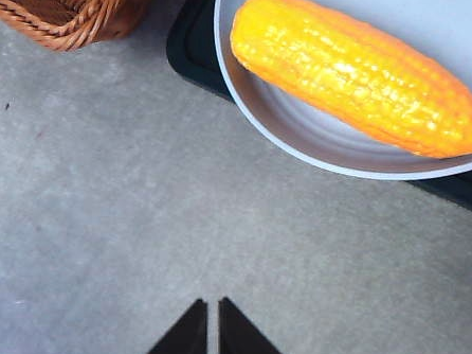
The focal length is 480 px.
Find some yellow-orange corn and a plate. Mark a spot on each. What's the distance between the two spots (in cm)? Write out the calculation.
Yellow-orange corn: at (325, 56), depth ≈ 22.5 cm
Plate: at (464, 2), depth ≈ 24.8 cm
Offset across the image ≈ 8.4 cm
Depth offset = 24.8 - 22.5 = 2.3 cm
Total distance = √(offset across the image² + depth offset²) = √(8.4² + 2.3²) = 8.7 cm
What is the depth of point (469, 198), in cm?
22.9
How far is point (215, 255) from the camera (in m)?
0.279
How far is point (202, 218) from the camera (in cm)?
28.7
